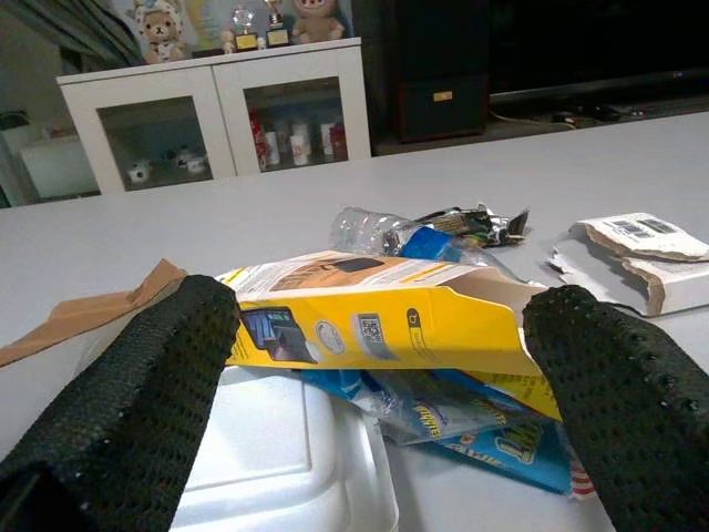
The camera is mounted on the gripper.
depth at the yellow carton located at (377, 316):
139 millimetres
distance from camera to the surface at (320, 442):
172 millimetres
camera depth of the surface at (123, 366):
64 millimetres
